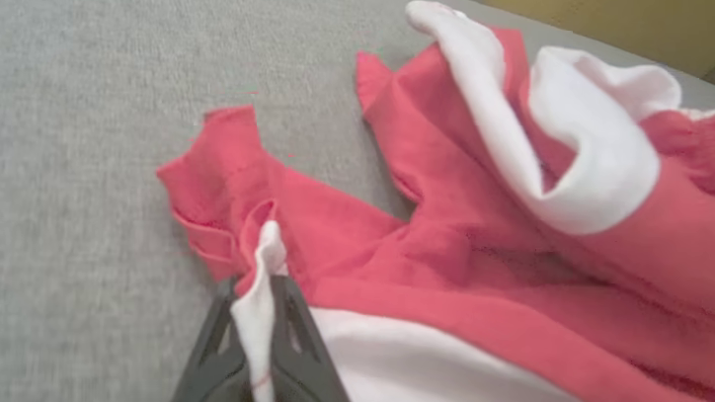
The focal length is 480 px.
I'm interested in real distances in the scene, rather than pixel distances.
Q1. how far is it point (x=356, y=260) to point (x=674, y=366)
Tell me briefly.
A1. Estimated: 8.5 cm.

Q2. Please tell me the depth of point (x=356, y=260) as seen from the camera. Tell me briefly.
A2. I'd say 12.2 cm.

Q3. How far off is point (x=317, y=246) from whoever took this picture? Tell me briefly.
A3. Looks like 12.2 cm.

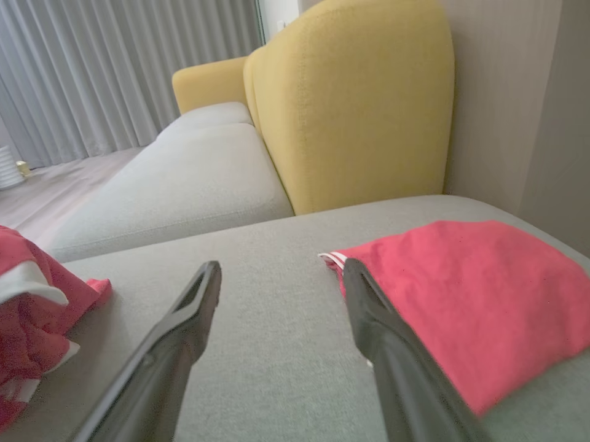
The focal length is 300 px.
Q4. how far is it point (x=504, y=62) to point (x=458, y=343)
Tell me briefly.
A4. Estimated: 46.4 cm.

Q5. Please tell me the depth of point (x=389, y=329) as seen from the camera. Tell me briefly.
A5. I'd say 7.7 cm.

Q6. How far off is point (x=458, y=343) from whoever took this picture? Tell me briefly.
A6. Looks like 21.4 cm.

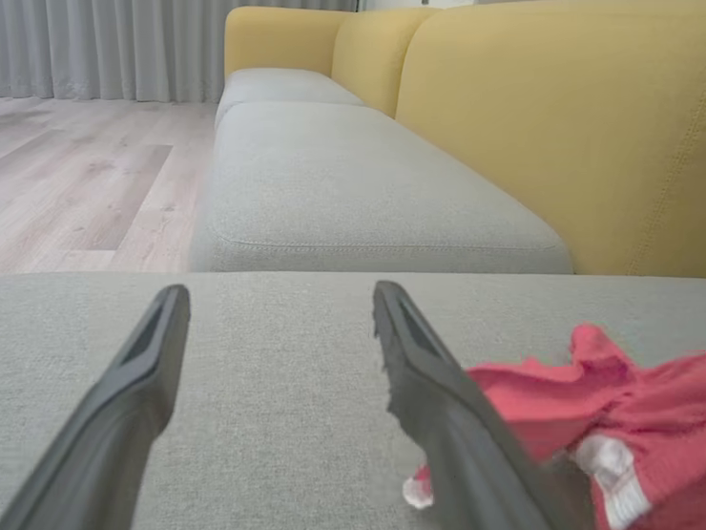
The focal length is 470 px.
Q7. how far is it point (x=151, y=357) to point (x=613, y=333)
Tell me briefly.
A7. Estimated: 42.5 cm.

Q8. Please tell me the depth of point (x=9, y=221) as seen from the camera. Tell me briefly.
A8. I'd say 129.9 cm.

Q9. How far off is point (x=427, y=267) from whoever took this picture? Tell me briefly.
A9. Looks like 66.7 cm.

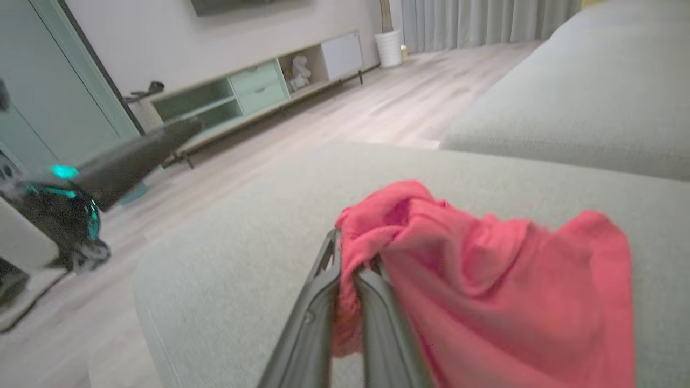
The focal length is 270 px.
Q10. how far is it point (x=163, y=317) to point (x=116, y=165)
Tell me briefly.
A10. Estimated: 23.4 cm.

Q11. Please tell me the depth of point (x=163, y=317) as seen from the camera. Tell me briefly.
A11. I'd say 31.0 cm.

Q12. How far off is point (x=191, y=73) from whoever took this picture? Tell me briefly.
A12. Looks like 199.5 cm.

